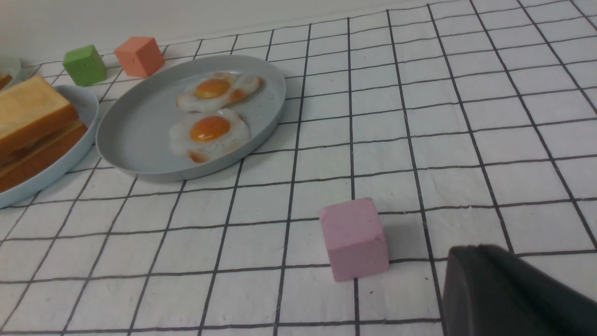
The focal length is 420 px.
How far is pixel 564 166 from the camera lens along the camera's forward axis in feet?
0.983

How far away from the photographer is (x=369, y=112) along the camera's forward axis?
0.386 meters

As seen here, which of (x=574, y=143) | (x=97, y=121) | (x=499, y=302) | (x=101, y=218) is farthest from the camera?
(x=97, y=121)

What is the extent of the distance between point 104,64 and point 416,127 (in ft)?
1.328

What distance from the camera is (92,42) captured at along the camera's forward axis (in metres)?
0.599

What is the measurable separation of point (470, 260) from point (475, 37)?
1.328ft

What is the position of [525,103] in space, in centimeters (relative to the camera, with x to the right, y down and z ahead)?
(18.2, -6.0, 35.4)

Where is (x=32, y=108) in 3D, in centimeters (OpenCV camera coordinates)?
(-27.1, -6.6, 41.8)

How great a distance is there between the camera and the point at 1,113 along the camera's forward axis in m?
0.421

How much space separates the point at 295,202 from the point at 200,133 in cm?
12.7

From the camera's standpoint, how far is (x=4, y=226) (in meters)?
0.368

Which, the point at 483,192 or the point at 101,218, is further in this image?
the point at 101,218

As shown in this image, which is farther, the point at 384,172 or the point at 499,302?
the point at 384,172

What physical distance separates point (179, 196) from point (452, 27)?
0.340 metres

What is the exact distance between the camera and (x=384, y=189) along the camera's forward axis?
316 millimetres

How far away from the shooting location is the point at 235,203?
33.5 cm

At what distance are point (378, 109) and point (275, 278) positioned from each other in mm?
188

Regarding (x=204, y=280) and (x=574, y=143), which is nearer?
(x=204, y=280)

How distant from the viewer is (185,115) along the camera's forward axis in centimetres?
43.3

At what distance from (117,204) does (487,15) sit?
428 millimetres

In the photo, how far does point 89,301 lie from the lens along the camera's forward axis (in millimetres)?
294

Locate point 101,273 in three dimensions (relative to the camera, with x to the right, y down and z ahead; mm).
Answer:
(-150, 71, 310)

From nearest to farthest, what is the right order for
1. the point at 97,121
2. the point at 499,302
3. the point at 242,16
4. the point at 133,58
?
the point at 499,302 < the point at 97,121 < the point at 133,58 < the point at 242,16
